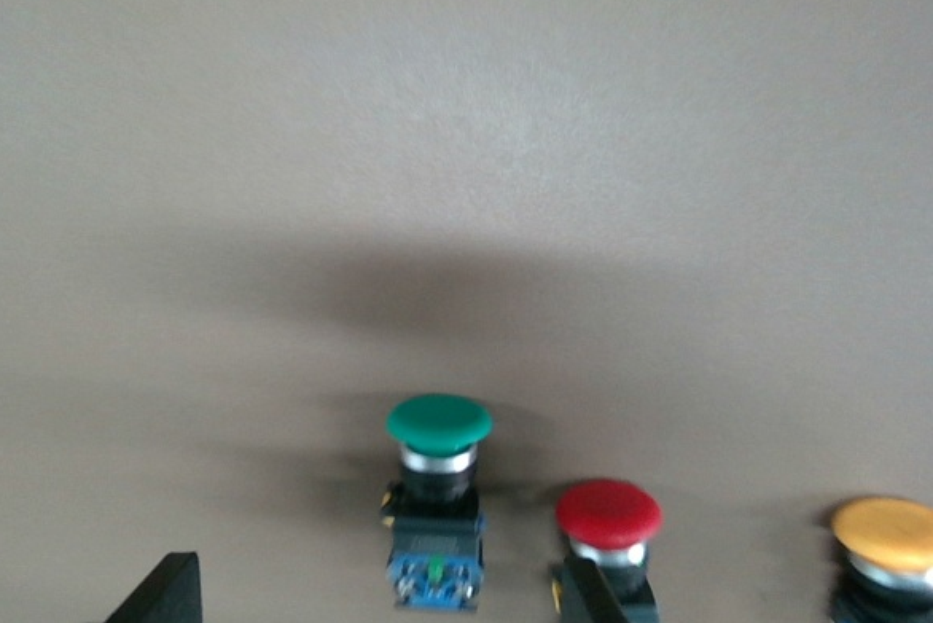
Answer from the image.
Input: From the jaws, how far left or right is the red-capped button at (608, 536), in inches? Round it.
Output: Right: 3 inches.
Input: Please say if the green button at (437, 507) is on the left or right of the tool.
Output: Right.
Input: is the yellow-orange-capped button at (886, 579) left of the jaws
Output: No.
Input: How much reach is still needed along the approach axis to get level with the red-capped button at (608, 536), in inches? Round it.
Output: 2 inches.
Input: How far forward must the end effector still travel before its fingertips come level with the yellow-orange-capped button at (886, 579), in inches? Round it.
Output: 2 inches.
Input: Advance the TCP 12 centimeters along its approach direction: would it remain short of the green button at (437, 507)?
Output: No.
